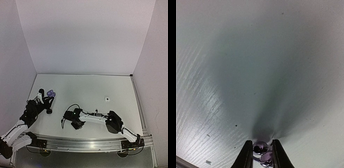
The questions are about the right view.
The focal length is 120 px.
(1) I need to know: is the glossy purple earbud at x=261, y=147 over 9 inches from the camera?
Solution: nope
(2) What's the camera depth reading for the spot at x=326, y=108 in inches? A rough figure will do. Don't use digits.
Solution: four inches
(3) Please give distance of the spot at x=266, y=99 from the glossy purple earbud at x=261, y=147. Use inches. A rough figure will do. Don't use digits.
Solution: two inches
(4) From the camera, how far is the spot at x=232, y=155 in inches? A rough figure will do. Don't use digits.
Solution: four inches
